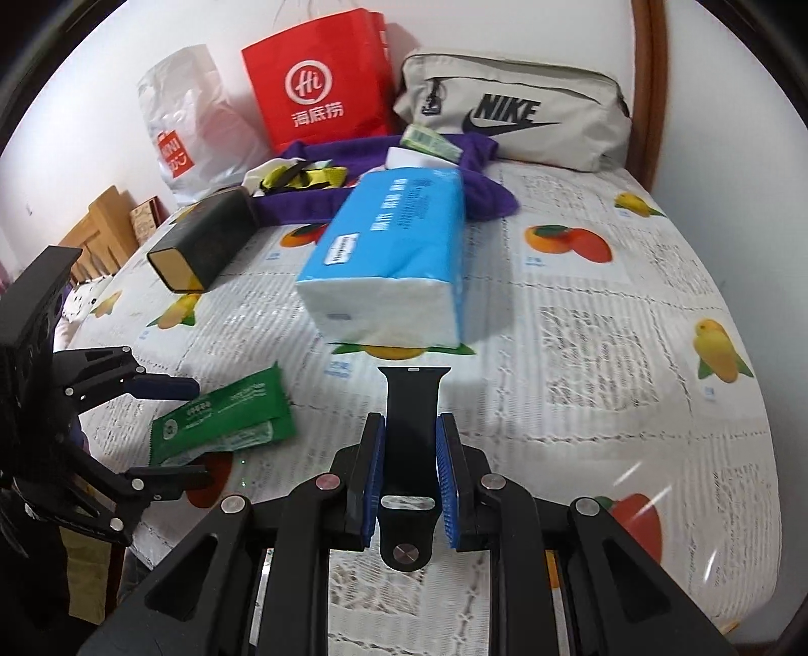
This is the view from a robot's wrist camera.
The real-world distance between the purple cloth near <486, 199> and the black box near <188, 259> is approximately 29.1 centimetres.
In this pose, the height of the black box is 6.4 centimetres.
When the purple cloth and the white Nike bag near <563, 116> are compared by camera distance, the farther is the white Nike bag.
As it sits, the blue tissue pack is 6.0 centimetres tall.
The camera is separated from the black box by 23.6 centimetres.
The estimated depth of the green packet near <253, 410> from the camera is 16.8 centimetres.
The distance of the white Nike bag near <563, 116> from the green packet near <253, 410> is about 49.2 centimetres.
